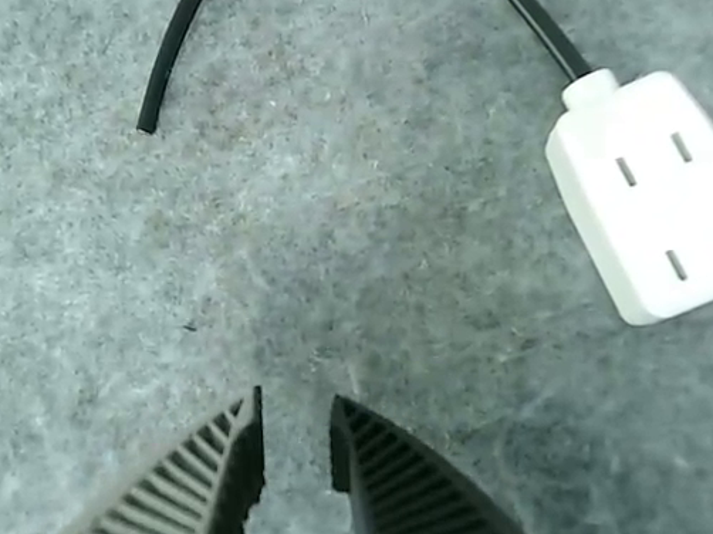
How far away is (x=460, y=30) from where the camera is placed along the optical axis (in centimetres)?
15.7

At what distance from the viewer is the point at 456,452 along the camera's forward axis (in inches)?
5.44

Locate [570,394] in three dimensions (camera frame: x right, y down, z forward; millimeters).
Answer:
(45, 27, 138)

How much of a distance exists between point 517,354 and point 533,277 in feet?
0.056

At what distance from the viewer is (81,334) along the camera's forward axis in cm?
15.3

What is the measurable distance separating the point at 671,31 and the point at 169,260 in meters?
0.126

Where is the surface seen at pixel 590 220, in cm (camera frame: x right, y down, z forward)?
(4.6, -0.9, 13.3)

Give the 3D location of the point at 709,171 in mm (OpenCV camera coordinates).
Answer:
(65, -17, 124)

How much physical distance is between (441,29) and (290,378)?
0.090 m

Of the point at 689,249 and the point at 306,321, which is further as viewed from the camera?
the point at 306,321

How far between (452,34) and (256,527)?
0.400 feet

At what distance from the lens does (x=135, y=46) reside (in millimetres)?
167

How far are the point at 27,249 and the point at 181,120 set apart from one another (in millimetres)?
51

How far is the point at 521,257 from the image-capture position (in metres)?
0.145

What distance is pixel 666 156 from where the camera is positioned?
0.413ft

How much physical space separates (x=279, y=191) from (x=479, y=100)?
2.01 inches

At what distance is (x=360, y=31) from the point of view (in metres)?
0.160

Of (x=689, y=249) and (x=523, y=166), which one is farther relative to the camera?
(x=523, y=166)

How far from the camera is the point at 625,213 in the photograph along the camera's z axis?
0.126 m

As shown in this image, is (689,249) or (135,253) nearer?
(689,249)

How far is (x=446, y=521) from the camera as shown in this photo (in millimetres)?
84
